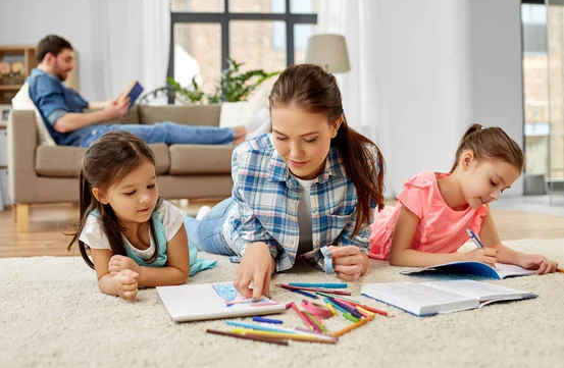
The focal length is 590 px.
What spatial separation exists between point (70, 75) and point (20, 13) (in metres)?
0.83

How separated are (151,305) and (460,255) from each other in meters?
0.77

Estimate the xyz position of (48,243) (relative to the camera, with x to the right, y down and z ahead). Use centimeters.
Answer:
(-96, 24, 243)

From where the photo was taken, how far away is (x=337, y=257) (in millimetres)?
1363

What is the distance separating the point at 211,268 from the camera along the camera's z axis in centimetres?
166

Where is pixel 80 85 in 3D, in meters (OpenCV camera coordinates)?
(-1.81, -0.89, 5.33)

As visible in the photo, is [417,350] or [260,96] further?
[260,96]

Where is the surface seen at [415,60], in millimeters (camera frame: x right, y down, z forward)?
(1179, -1089, 5205)

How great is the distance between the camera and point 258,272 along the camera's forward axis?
1157 millimetres

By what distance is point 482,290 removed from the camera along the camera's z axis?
1179 millimetres

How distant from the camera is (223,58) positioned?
18.8ft

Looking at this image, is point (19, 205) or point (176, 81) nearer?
point (19, 205)

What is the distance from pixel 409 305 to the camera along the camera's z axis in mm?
1070

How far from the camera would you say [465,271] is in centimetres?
143

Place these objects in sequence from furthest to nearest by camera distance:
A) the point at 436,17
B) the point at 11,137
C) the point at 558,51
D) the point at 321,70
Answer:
the point at 436,17 > the point at 558,51 > the point at 11,137 > the point at 321,70

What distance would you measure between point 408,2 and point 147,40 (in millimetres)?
2376

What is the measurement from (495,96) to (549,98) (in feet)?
2.45

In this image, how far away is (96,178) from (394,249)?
0.81 metres

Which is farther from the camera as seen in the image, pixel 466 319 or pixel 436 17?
pixel 436 17

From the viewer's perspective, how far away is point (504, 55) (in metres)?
4.72

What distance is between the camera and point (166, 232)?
1.39 meters

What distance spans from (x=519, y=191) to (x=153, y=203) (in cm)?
416

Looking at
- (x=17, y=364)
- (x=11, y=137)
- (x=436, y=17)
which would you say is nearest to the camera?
(x=17, y=364)
